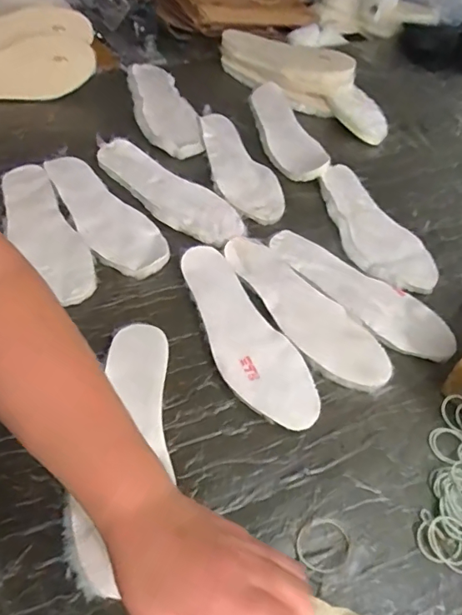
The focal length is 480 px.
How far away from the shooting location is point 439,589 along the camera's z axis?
1.452 ft

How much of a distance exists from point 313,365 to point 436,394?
0.149m

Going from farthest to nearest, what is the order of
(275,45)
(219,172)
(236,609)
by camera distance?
(275,45), (219,172), (236,609)

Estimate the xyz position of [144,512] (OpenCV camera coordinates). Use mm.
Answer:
(-54, 129, 302)

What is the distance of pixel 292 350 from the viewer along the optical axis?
0.576 meters

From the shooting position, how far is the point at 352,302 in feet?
2.045

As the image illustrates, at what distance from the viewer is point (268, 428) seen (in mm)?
525

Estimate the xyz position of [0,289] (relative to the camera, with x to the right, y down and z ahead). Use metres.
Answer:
(-0.168, -0.013, 0.351)

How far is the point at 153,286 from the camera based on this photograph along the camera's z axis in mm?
633

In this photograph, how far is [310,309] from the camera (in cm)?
61.3

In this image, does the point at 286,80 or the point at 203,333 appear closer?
the point at 203,333

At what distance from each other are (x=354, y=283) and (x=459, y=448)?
0.786 ft

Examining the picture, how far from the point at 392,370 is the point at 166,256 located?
31.9 centimetres

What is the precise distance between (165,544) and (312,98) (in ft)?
2.773

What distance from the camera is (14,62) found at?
827mm

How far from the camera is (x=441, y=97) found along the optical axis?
1053 mm

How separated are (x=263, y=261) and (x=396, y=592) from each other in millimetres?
412

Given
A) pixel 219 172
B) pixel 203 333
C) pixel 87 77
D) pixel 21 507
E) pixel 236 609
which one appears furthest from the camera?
pixel 87 77

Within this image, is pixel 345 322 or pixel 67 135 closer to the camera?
pixel 345 322

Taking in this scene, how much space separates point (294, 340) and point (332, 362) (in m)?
0.051

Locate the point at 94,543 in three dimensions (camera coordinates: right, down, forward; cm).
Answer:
(-11.7, 20.4, 41.4)

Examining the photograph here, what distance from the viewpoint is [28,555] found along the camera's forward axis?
41.9cm

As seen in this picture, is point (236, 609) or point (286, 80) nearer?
point (236, 609)
